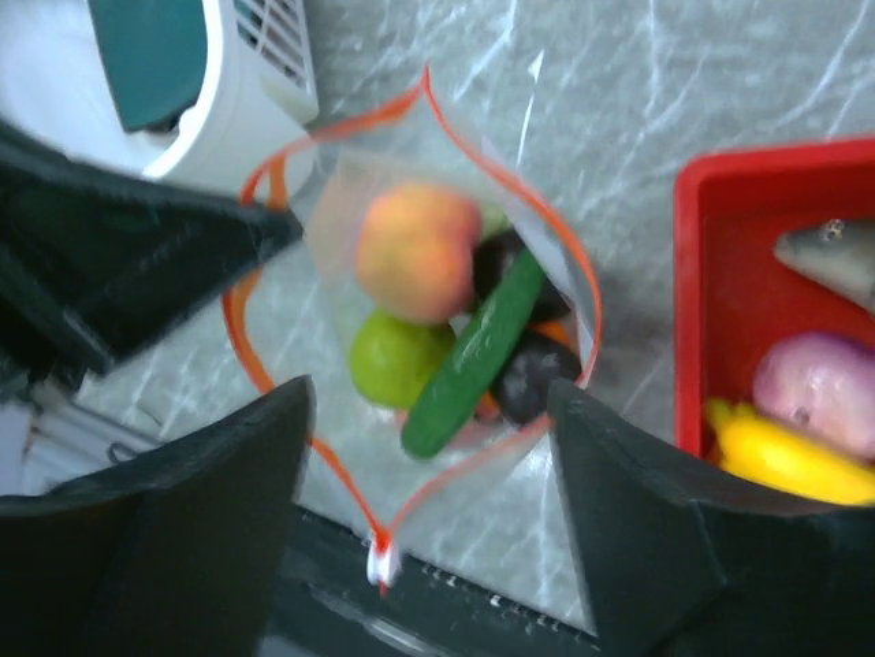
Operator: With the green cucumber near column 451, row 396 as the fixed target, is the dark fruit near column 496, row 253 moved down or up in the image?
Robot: down
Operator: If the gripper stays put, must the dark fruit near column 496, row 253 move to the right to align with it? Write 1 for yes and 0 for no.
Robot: 0
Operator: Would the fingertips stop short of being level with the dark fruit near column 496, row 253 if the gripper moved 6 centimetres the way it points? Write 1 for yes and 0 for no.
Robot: 1
